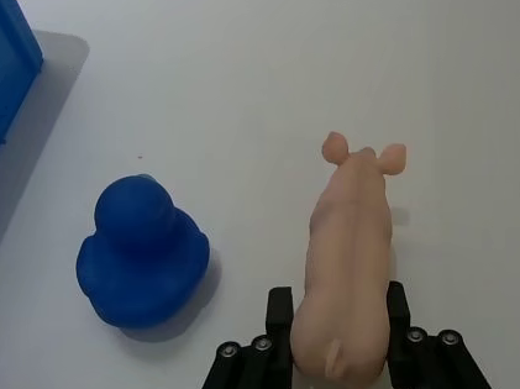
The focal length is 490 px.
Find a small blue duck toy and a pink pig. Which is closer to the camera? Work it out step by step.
Small blue duck toy: pixel (143, 262), depth ≈ 16.8 cm
Pink pig: pixel (341, 324), depth ≈ 14.7 cm
Compare the depths: 14.7 < 16.8
Answer: pink pig
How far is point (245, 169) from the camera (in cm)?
22.7
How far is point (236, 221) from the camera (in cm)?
21.1
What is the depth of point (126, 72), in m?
0.258
